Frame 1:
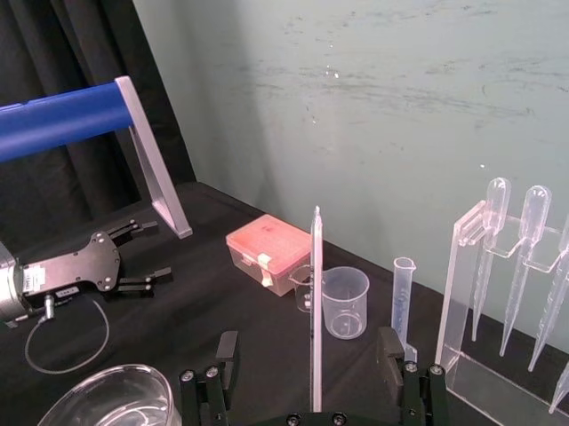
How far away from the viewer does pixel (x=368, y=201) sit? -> ~84.5 cm
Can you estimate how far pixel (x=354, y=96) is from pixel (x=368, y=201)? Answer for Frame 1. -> ~25.0 cm
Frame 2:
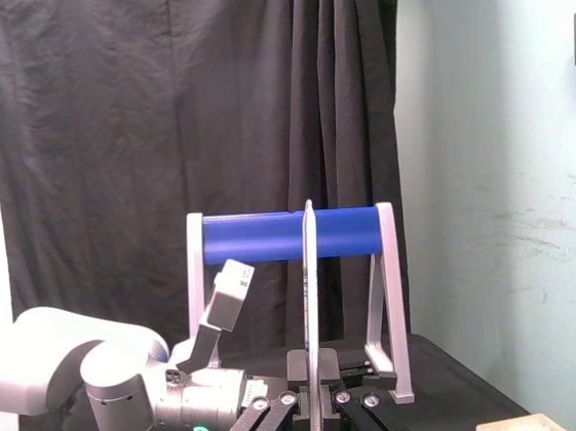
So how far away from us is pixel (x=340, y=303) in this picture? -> ~111.9 cm
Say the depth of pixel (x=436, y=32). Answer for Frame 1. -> ~55.6 cm
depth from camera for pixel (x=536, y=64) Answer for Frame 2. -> ~79.8 cm
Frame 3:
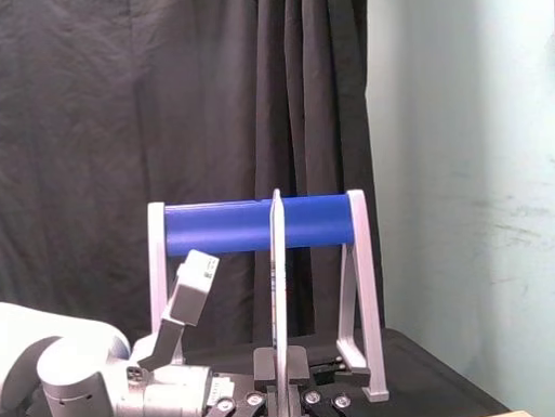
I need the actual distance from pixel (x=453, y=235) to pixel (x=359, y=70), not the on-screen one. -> ~46.2 cm
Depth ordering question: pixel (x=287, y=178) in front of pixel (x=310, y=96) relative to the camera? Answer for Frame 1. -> No
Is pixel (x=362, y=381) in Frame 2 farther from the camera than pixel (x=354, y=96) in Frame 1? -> No
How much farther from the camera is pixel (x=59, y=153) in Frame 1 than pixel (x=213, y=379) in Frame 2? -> 64.5 cm
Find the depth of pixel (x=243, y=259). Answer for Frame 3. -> ~117.6 cm
